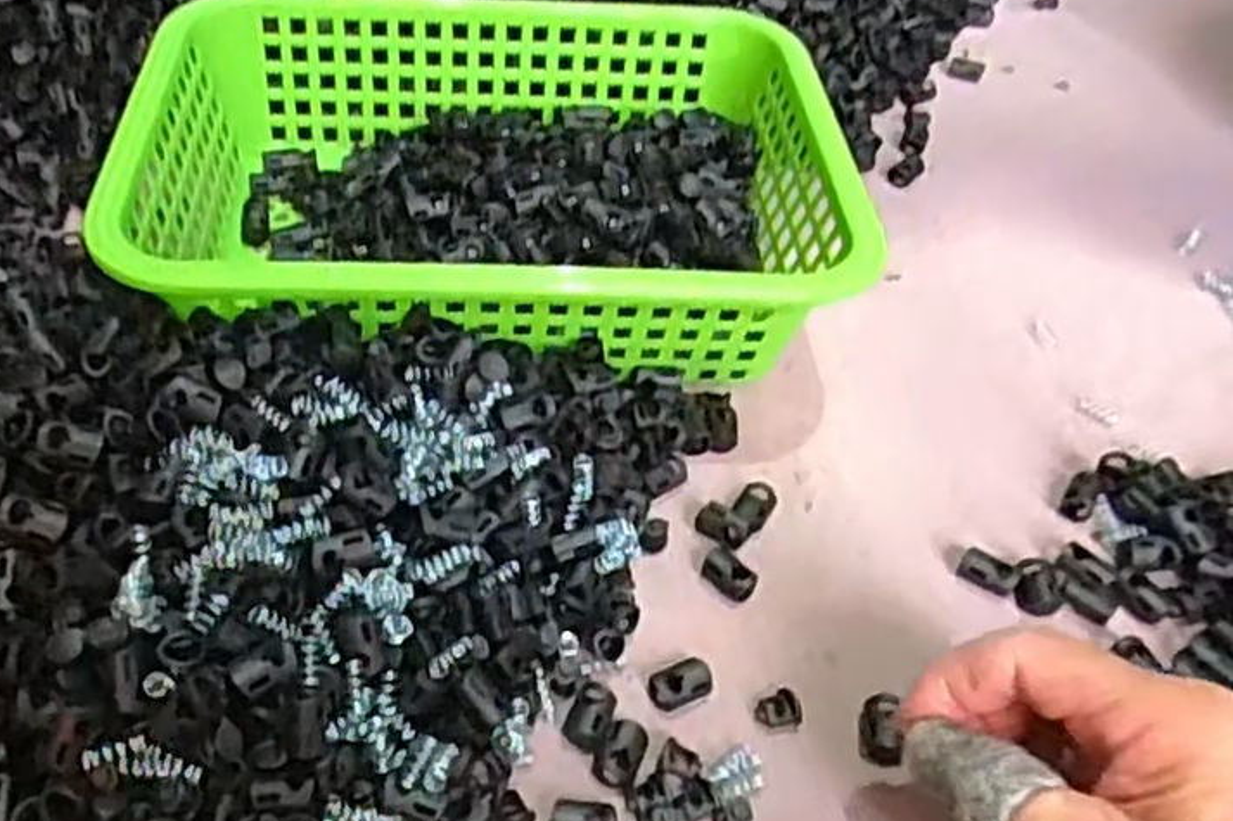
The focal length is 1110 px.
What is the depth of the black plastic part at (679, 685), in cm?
37.0
